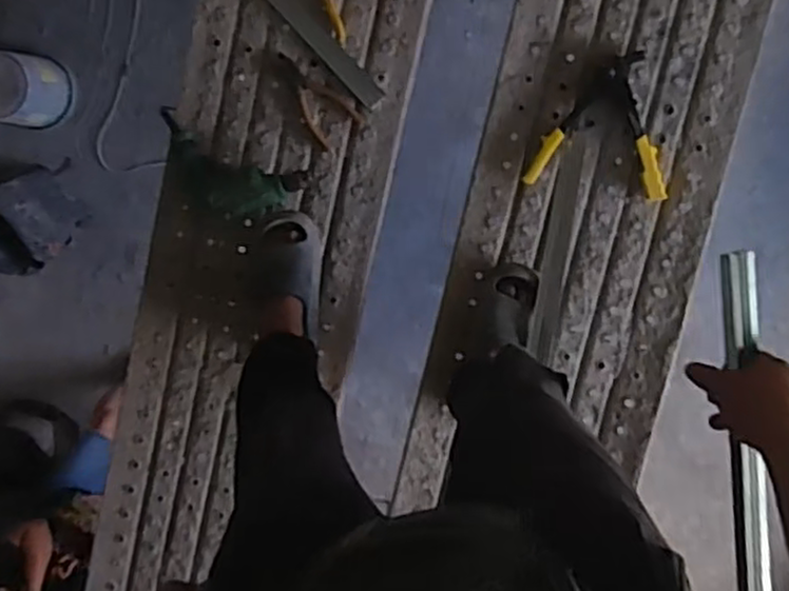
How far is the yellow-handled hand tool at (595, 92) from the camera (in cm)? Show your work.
Edge pixels: (644, 50), (644, 196)
Actual span across the view ≈ 24.7 cm
Span in the image = 196 - 50 = 146 px
Focal length ≈ 750 px
Depth = focal length * actual span / span in the image = 750 * 24.7 / 146 = 126.9 cm
